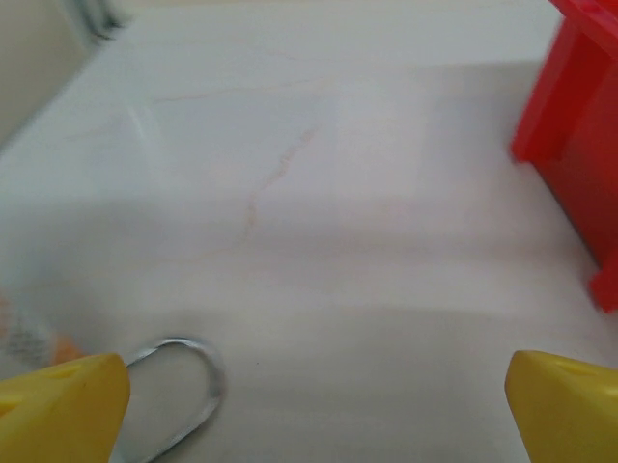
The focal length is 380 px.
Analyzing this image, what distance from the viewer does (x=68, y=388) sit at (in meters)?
0.074

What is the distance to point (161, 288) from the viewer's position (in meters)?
0.174

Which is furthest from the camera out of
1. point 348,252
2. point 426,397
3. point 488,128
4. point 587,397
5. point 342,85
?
point 342,85

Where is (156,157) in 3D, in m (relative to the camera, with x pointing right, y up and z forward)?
(-0.096, 0.046, 0.238)

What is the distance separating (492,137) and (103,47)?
346 millimetres

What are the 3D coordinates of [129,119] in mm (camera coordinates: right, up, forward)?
(-128, 80, 269)

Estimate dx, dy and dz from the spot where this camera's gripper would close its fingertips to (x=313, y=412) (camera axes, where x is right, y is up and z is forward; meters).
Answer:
(0.000, -0.030, 0.042)

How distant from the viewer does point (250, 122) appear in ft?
0.836

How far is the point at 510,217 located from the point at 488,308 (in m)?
0.056

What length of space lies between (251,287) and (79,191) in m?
0.130

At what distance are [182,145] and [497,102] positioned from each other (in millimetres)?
210

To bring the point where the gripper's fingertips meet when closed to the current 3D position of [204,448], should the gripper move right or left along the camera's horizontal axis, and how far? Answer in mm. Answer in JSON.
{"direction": "left", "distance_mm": 38}

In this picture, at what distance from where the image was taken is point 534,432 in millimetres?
84

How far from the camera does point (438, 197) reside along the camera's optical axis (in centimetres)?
19.9

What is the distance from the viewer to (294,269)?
17.6 cm

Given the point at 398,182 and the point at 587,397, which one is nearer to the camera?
the point at 587,397

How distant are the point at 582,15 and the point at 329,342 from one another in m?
0.170

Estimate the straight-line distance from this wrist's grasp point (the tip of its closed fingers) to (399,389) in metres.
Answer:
0.060

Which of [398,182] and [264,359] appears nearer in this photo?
[264,359]

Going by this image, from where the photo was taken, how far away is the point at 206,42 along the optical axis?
0.341 metres

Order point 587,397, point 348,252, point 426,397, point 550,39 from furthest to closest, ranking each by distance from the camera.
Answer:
point 550,39
point 348,252
point 426,397
point 587,397

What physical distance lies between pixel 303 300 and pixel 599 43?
6.17 inches

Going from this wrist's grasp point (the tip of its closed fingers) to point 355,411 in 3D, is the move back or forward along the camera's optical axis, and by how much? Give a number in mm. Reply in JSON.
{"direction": "forward", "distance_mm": 42}

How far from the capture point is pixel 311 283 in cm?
17.1

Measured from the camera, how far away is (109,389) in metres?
0.088

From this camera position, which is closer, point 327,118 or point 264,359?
point 264,359

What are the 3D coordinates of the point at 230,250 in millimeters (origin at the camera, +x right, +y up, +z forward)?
(-39, -9, 186)
